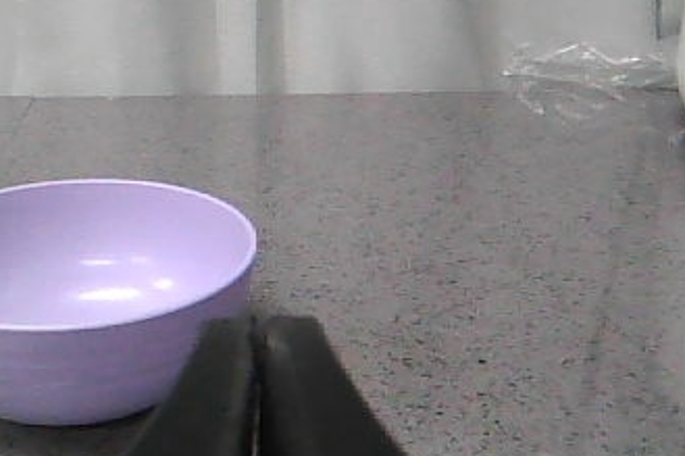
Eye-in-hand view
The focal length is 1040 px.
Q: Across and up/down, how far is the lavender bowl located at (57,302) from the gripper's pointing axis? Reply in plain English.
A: The gripper should go 3.1 inches to the left and 5.6 inches down.
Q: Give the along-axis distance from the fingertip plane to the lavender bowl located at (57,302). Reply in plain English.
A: Looks like 10.4 inches.
